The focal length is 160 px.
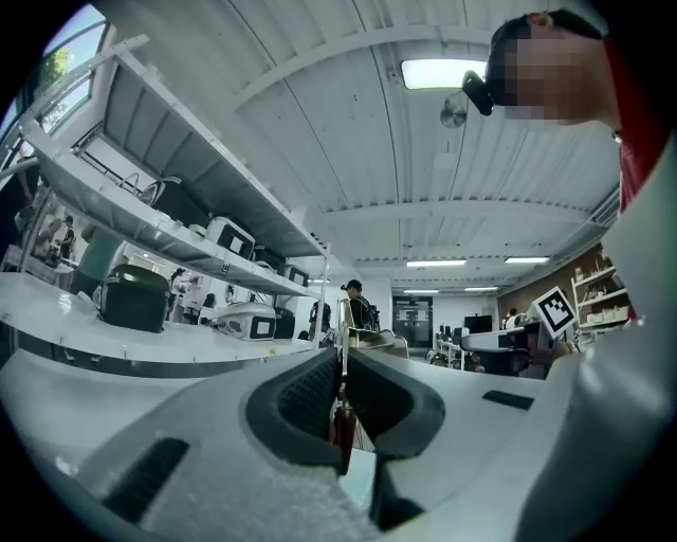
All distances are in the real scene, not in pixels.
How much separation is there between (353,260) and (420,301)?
329.1cm

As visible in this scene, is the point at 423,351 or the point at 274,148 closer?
the point at 274,148

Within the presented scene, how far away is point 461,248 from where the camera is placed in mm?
3007

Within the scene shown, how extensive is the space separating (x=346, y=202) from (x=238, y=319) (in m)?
2.116

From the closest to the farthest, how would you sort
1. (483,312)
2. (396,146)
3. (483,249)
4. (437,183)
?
1. (396,146)
2. (437,183)
3. (483,249)
4. (483,312)

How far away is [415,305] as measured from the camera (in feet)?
18.505

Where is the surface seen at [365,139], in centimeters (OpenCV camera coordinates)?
(28.8, -133.4, 135.4)

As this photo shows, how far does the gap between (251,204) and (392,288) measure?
554.6 cm

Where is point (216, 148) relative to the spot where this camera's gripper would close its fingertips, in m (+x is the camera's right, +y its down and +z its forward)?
(-0.543, -0.588, 0.391)

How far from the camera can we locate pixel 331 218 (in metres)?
2.578

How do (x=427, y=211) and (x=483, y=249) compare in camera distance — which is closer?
(x=427, y=211)

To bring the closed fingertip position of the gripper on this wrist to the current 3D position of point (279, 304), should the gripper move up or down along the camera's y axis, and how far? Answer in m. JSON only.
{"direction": "down", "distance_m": 0.325}

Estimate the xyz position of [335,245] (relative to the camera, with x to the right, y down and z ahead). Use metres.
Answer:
(-0.033, -0.521, 3.384)

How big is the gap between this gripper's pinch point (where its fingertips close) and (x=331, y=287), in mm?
5516

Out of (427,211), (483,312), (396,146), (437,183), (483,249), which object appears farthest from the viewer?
(483,312)

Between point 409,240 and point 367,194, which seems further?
point 409,240

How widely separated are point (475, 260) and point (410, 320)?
10.582 ft

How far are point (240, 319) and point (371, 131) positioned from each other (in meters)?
1.956

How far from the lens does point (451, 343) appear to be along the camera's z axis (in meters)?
3.725

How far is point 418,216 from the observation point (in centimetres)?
209.9

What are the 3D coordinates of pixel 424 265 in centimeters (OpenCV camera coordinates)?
(177.6, -8.4, 300.6)

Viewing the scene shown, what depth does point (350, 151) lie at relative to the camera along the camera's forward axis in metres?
1.524

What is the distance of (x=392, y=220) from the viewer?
2.584 m

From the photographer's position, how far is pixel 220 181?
0.725 metres

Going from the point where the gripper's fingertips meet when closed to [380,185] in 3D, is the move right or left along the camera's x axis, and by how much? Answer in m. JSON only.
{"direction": "right", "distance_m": 0.560}

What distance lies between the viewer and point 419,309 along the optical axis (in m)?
5.560

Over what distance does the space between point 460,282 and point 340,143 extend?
18.329ft
